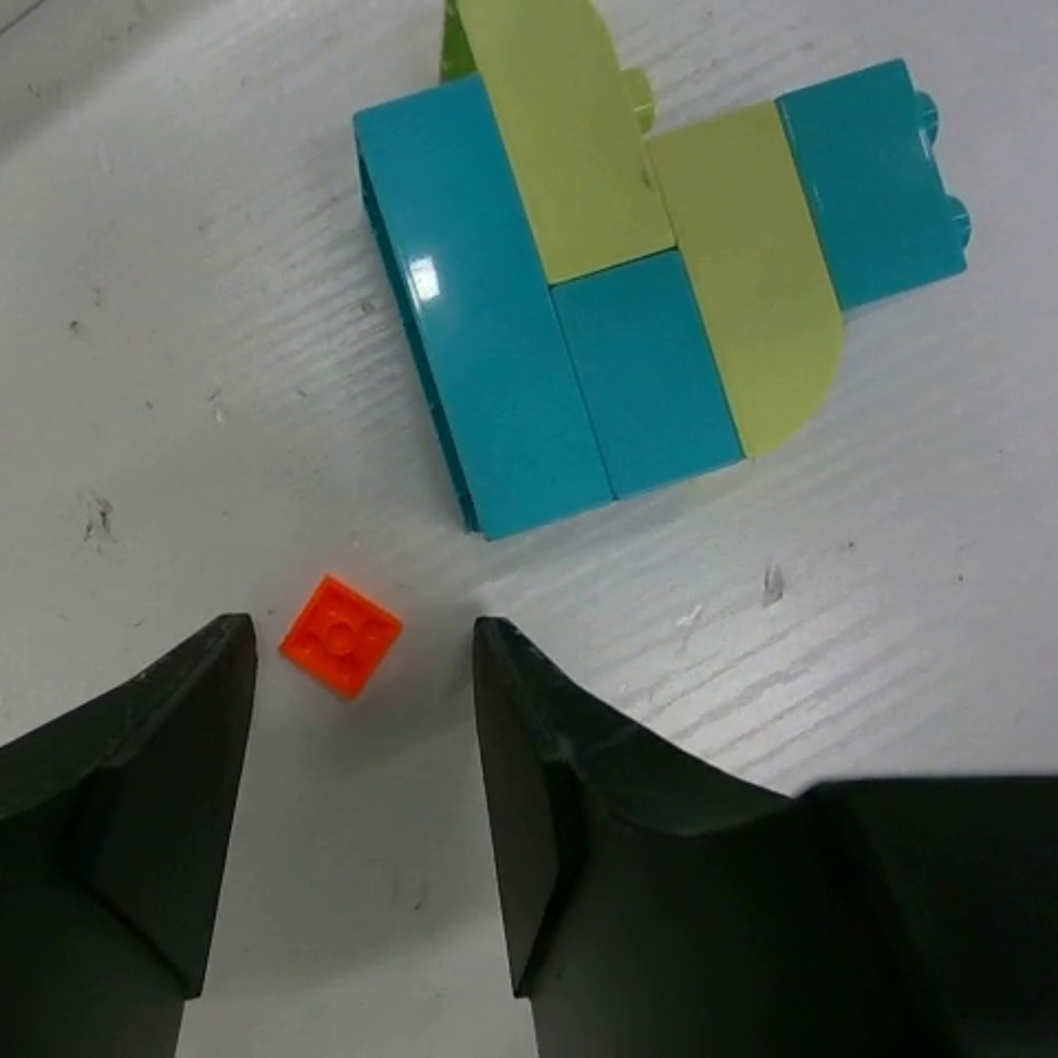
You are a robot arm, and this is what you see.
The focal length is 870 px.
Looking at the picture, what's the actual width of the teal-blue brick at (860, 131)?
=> ~19 mm
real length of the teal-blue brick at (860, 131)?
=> ~31 mm
